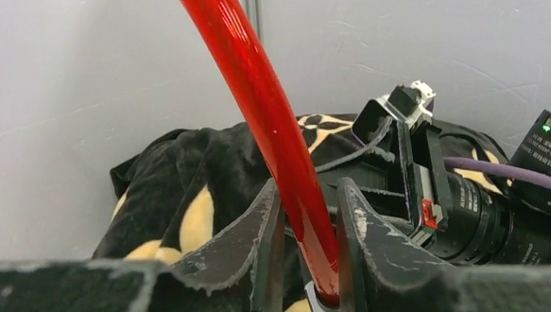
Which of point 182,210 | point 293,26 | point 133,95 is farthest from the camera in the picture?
point 293,26

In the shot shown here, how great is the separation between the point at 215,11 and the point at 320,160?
451 mm

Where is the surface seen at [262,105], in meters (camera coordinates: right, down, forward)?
(-0.003, -0.013, 0.107)

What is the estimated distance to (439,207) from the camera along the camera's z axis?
221 millimetres

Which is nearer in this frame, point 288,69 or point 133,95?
point 133,95

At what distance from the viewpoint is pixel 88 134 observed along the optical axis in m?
0.690

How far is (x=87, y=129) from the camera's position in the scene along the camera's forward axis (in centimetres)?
68.6

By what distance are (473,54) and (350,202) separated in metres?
0.656

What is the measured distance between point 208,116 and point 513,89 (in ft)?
1.955

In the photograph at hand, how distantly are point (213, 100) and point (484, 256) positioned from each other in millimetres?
712

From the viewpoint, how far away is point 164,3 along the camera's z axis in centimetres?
73.8

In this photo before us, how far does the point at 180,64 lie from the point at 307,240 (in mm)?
723

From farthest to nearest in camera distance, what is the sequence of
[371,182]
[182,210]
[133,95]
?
[133,95], [182,210], [371,182]

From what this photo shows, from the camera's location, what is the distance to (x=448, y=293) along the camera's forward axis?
3.4cm

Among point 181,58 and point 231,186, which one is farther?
point 181,58

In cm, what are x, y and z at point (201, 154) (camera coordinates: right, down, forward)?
(-9.9, -0.3, 57.3)

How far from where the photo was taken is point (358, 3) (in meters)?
0.750

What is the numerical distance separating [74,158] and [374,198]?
58.2 cm

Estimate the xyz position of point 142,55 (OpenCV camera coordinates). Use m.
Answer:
(-0.230, -0.176, 0.730)

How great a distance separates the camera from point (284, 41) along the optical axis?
886mm

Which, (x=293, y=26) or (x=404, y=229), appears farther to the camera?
(x=293, y=26)

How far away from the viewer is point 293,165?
117 millimetres

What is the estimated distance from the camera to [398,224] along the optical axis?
0.719 ft
